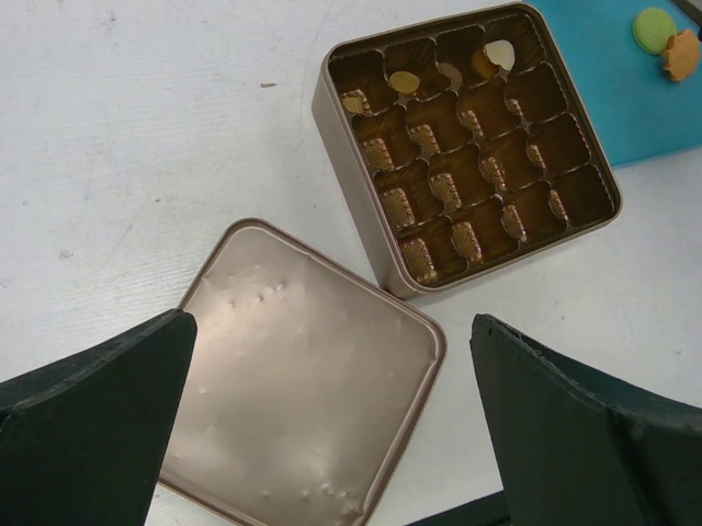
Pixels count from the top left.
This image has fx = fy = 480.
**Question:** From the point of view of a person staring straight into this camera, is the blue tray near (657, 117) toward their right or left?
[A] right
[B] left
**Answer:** [B]

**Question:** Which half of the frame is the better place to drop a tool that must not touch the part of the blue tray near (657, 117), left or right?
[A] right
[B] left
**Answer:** [B]

